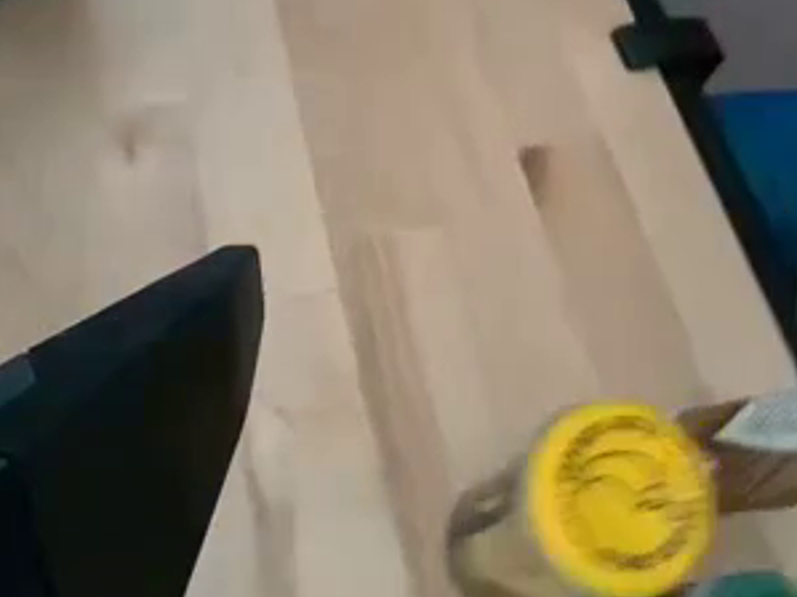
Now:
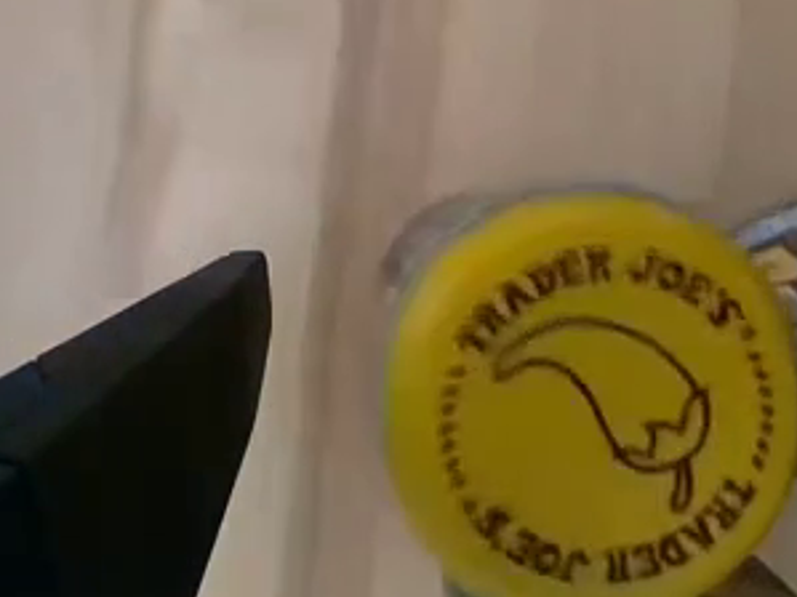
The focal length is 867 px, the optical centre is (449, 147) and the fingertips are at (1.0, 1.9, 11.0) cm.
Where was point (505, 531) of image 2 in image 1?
[619, 555]
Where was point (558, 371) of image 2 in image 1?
[604, 479]
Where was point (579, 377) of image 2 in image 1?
[613, 478]
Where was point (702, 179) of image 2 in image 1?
[596, 394]
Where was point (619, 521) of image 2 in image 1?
[653, 535]
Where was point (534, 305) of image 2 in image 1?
[582, 454]
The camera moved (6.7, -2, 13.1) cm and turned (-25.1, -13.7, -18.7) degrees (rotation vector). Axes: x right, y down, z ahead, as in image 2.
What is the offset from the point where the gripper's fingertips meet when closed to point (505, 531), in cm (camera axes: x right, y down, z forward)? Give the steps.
In image 1: (619, 555)
Lens distortion: small
Corrected for the turn = (619, 555) rotated by (25.1, 13.7, 18.7) degrees = (739, 227)
Shift in y = 227 - 531 = -304 px
Pixels from centre = 227 - 147 = 80 px
Depth = (focal length * move down - pixels from centre * move ahead) / shift = (867 * (-2) - 80 * 13.1) / (-304) = (-1734 - 1048) / (-304) = -2782 / (-304) = 9.2 cm
Right of the camera = (x - centre x) * depth / focal length = (505 - 449) * 9.2 / 867 = 0.6 cm
Down from the camera = (y - centre y) * depth / focal length = (531 - 147) * 9.2 / 867 = 4.1 cm
From the fingertips = (right, down, depth) - fingertips = (0.6, 4.1, 9.2) - (1.0, 1.9, 11.0) = (-0.4, 2.2, -1.8) cm
Would closing now pinch that exact spot? maybe
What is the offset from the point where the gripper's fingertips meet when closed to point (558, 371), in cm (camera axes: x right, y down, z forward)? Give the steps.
In image 1: (604, 479)
Lens distortion: small
Corrected for the turn = (604, 479) rotated by (25.1, 13.7, 18.7) degrees = (755, 161)
Shift in y = 161 - 371 = -210 px
Pixels from centre = 161 - 147 = 14 px
Depth = (focal length * move down - pixels from centre * move ahead) / shift = (867 * (-2) - 14 * 13.1) / (-210) = (-1734 - 183.4) / (-210) = -1917.4 / (-210) = 9.1 cm
Right of the camera = (x - centre x) * depth / focal length = (558 - 449) * 9.1 / 867 = 1.1 cm
Down from the camera = (y - centre y) * depth / focal length = (371 - 147) * 9.1 / 867 = 2.4 cm
From the fingertips = (right, down, depth) - fingertips = (1.1, 2.4, 9.1) - (1.0, 1.9, 11.0) = (0.1, 0.5, -1.9) cm
Would closing now pinch that exact spot? yes
